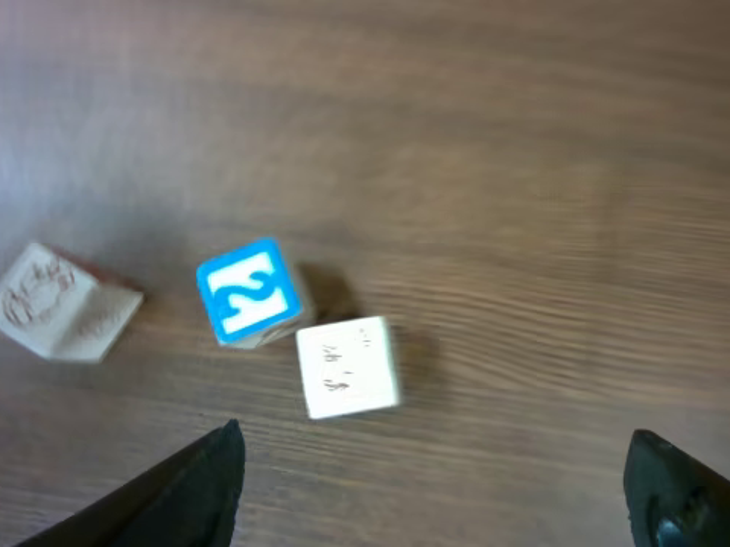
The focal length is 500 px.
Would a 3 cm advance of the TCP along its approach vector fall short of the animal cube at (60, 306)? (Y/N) Y
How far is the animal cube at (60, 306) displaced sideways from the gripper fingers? 12.6 cm to the left
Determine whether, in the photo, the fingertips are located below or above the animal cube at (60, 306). below
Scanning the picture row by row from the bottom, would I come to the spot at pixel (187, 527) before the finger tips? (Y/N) Y
